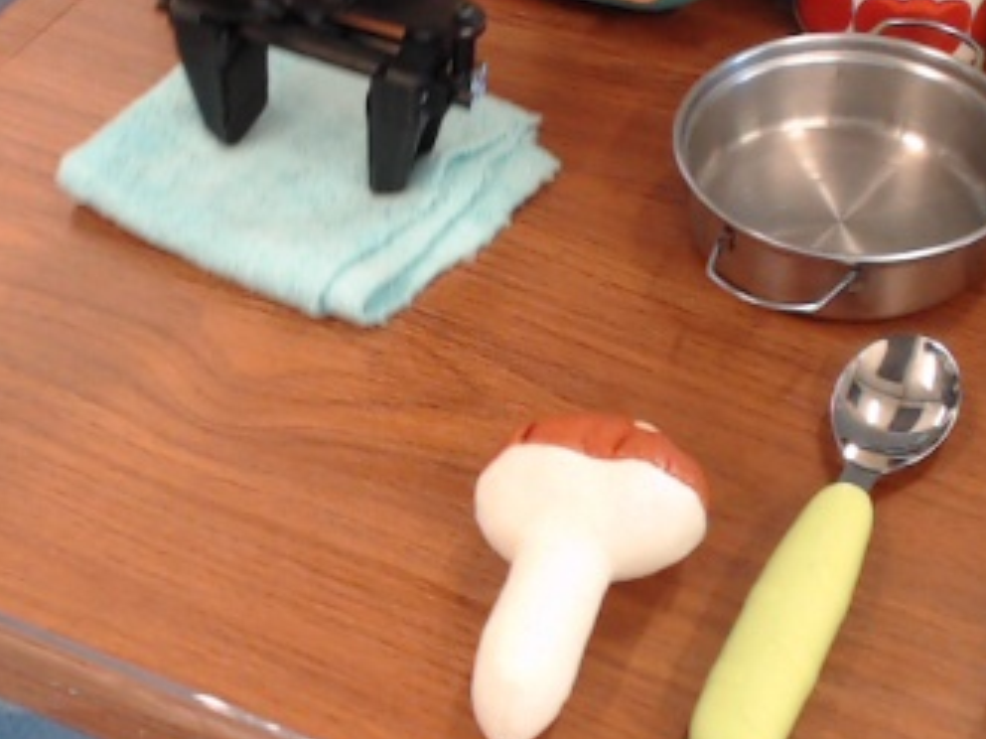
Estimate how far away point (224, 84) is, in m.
0.537
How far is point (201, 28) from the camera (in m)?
0.519
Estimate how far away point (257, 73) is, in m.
0.556
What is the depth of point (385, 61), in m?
0.509
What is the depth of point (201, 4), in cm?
51.8
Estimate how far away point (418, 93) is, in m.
0.505
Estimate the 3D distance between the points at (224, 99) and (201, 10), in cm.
3.2
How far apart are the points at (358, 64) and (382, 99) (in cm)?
1.6
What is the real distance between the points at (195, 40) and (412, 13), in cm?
7.1
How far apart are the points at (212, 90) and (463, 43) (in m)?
0.083
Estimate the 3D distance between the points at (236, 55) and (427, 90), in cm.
6.9
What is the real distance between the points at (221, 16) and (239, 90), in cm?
3.2
